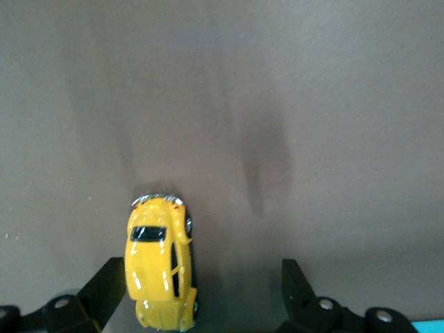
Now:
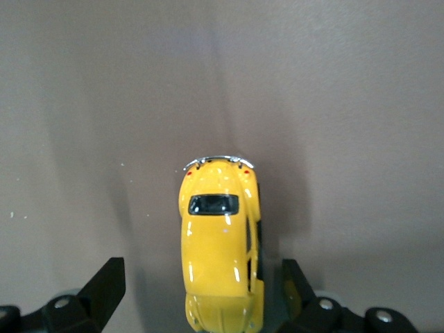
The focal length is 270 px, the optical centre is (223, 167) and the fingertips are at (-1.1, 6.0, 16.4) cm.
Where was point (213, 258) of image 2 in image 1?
[148, 273]
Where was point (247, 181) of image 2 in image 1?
[177, 214]
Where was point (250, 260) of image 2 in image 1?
[177, 274]
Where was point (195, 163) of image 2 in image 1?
[141, 199]
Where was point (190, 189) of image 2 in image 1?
[133, 221]
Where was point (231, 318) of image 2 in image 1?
[166, 317]
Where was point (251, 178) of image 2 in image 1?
[180, 212]
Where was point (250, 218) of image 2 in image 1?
[176, 243]
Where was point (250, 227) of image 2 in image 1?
[176, 249]
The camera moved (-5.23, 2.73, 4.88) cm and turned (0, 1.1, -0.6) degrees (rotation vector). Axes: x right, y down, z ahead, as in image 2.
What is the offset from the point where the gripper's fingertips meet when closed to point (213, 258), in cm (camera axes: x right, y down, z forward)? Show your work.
Same point in image 1: (148, 273)
Lens distortion: small
Corrected for the turn = (148, 273) rotated by (0, -1.1, 0.6) degrees = (141, 273)
Shift in x = 141 − 213 = -72 px
Pixels from centre = 141 − 223 = -82 px
Depth = (focal length × move right − pixels from centre × move ahead) ÷ shift = (270 × (-5.23) − (-82) × 4.88) ÷ (-72) = (-1412.1 − (-400.16)) ÷ (-72) = -1011.94 ÷ (-72) = 14.1 cm
Right of the camera = (x − centre x) × depth ÷ focal length = (213 − 223) × 14.1 ÷ 270 = -0.5 cm
Down from the camera = (y − centre y) × depth ÷ focal length = (258 − 167) × 14.1 ÷ 270 = 4.8 cm
Offset = (right, down, depth) − fingertips = (-0.5, 4.8, 14.1) − (-1.1, 6.0, 16.4) = (0.6, -1.2, -2.3) cm
Is that point where the fingertips would close? maybe
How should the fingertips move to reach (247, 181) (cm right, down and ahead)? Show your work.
Same point in image 1: (177, 214)
Lens distortion: small
Corrected for the turn = (177, 214) rotated by (0, -1.1, 0.6) degrees = (171, 214)
Shift in x = 171 − 247 = -76 px
Pixels from centre = 171 − 223 = -52 px
Depth = (focal length × move right − pixels from centre × move ahead) ÷ shift = (270 × (-5.23) − (-52) × 4.88) ÷ (-76) = (-1412.1 − (-253.76)) ÷ (-76) = -1158.34 ÷ (-76) = 15.2 cm
Right of the camera = (x − centre x) × depth ÷ focal length = (247 − 223) × 15.2 ÷ 270 = 1.4 cm
Down from the camera = (y − centre y) × depth ÷ focal length = (181 − 167) × 15.2 ÷ 270 = 0.8 cm
Offset = (right, down, depth) − fingertips = (1.4, 0.8, 15.2) − (-1.1, 6.0, 16.4) = (2.5, -5.2, -1.2) cm
Is that point where the fingertips would close? no
